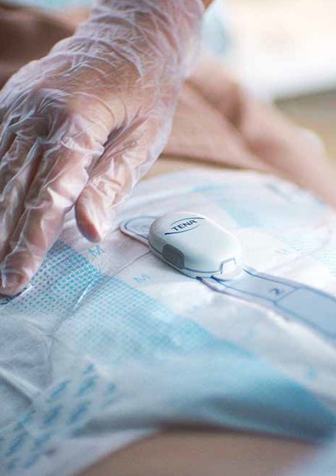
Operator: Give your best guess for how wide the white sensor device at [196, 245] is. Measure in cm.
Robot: Measured across, the white sensor device at [196, 245] comes to 3.8cm.
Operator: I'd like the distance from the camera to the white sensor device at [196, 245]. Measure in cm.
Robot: Judging by eye, the white sensor device at [196, 245] is 44.5cm from the camera.
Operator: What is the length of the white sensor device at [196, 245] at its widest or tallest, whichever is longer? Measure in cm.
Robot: Based on the photo, the length of the white sensor device at [196, 245] is estimated at 6.3cm.
